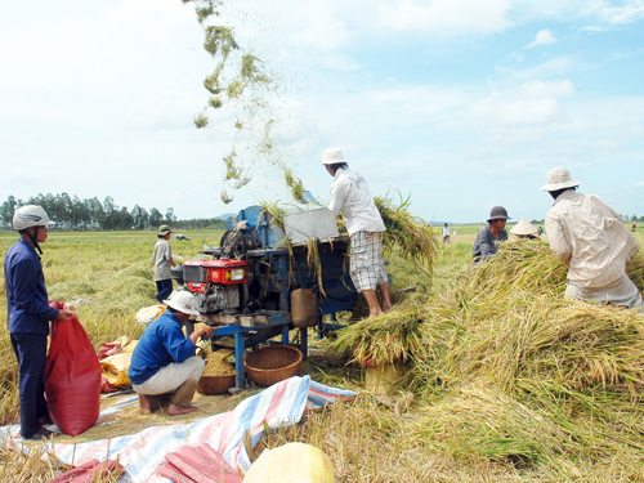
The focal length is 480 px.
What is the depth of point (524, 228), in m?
5.82
